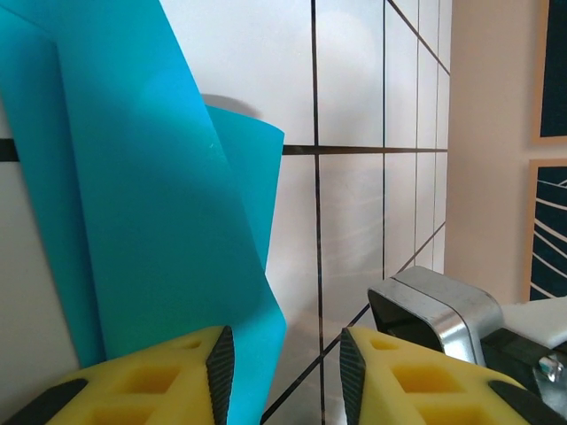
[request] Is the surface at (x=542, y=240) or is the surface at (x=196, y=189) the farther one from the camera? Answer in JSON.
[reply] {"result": "surface at (x=542, y=240)"}
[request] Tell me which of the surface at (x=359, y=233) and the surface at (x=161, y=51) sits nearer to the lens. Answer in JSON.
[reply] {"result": "surface at (x=161, y=51)"}
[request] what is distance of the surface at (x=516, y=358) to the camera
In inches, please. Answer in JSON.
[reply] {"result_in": 3.5}
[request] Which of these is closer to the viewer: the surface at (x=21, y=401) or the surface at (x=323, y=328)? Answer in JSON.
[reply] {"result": "surface at (x=21, y=401)"}
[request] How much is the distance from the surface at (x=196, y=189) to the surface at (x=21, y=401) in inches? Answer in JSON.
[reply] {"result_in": 2.1}
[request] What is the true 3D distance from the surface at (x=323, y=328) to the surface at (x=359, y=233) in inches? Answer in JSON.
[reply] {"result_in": 2.5}
